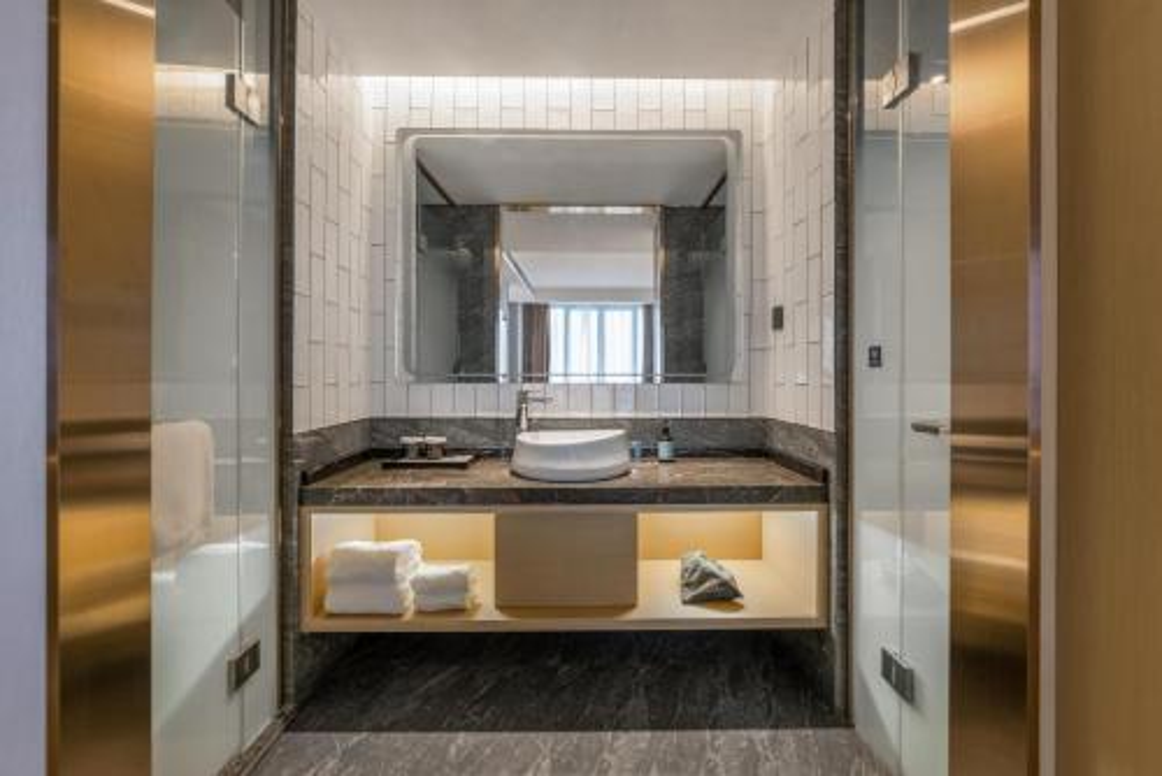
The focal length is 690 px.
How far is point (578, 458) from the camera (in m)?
2.189
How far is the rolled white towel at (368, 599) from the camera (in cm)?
214.3
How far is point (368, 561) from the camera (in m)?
2.152
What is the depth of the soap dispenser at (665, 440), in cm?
267.2
